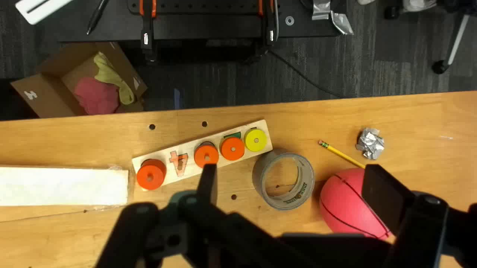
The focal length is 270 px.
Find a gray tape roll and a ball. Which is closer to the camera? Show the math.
Gray tape roll: at (285, 202), depth: about 44.2 cm
Ball: at (350, 217), depth: about 39.0 cm
Comparison: 39.0 < 44.2
Closer to the camera: ball
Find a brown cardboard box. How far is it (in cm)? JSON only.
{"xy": [45, 89], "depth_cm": 98.1}
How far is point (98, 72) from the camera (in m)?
1.18
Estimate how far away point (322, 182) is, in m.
0.49
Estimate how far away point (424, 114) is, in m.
0.52
